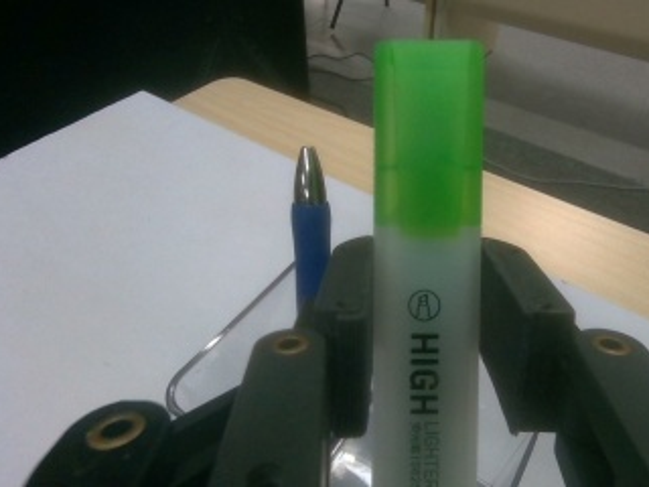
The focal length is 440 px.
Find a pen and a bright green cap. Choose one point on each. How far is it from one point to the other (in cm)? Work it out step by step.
Pen: at (311, 207), depth ≈ 12.8 cm
Bright green cap: at (426, 70), depth ≈ 7.6 cm
Difference across the image ≈ 3.5 cm
Depth difference = 12.8 - 7.6 = 5.2 cm
Distance = sqrt(difference across the image^2 + depth difference^2) = sqrt(3.5^2 + 5.2^2) = 6.3 cm
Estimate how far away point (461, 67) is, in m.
0.076
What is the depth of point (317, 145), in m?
0.393
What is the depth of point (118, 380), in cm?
21.9
